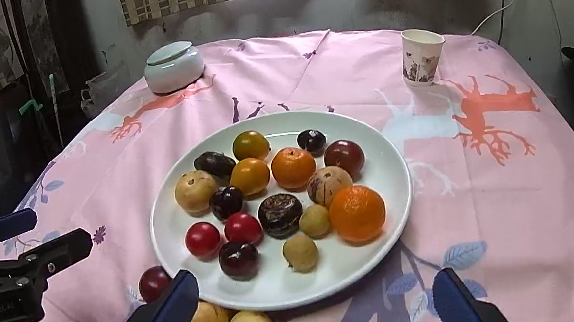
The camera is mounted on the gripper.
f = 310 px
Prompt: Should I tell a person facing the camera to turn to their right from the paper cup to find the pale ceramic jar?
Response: yes

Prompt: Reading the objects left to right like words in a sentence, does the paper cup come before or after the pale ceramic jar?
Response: after

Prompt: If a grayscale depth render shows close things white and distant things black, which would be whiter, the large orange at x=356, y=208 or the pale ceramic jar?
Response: the large orange

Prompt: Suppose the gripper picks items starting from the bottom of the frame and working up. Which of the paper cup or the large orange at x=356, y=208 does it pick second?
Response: the paper cup

